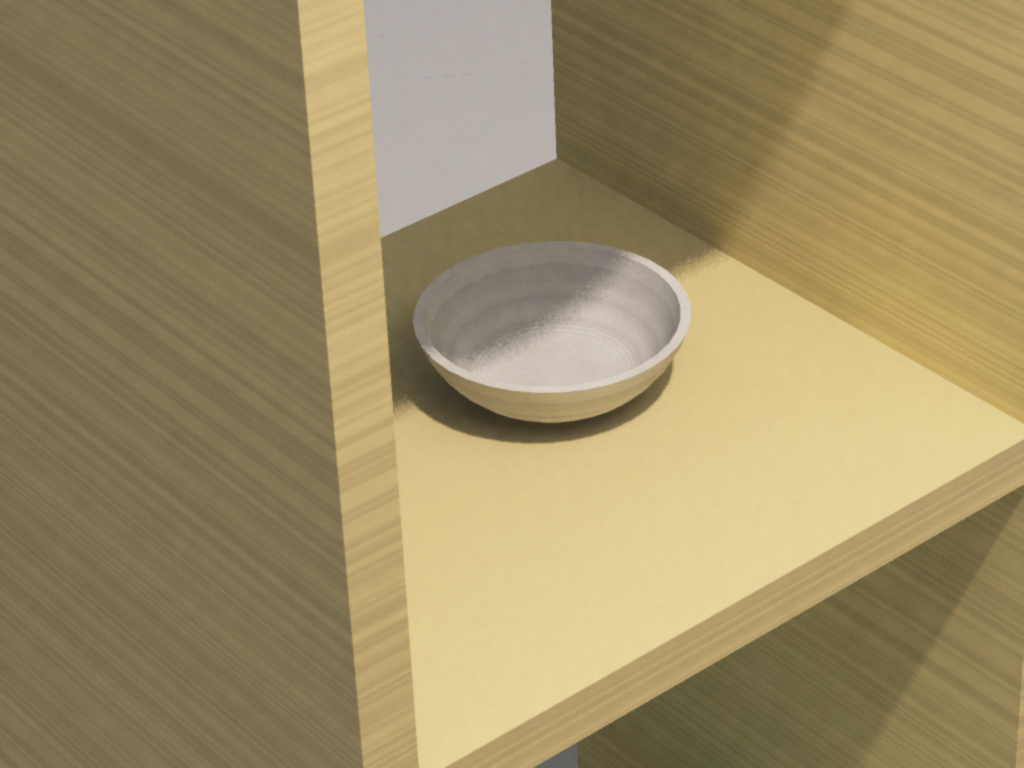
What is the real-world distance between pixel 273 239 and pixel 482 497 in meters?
0.20

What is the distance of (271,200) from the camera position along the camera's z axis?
0.69 m

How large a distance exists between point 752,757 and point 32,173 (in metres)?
0.40

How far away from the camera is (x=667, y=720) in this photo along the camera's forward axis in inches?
43.73

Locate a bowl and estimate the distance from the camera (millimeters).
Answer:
[552, 328], 934 millimeters

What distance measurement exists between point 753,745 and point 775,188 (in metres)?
0.22

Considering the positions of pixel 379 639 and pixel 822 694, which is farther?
pixel 822 694

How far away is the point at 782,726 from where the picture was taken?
1053 millimetres

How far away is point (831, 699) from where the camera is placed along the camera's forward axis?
1024mm

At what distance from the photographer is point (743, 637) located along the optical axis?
840 millimetres

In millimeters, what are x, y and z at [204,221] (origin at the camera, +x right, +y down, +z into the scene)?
(-70, -37, 714)

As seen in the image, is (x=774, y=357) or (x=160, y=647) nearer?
(x=160, y=647)

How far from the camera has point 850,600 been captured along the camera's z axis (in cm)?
99.4

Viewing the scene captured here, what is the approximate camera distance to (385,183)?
1.60 metres

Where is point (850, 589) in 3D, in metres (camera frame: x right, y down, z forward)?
(0.107, 0.065, 0.992)

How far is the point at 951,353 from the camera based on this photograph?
906 millimetres

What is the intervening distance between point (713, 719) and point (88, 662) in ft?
0.94

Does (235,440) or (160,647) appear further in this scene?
(160,647)
